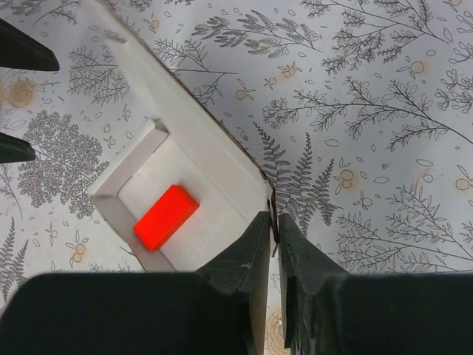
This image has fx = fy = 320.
**How wide is the small red block, for grasping purposes?**
2.7 centimetres

**Compute the real length of the small red block.**
5.4 centimetres

**From the camera, how far is the small red block?**
24.8 centimetres

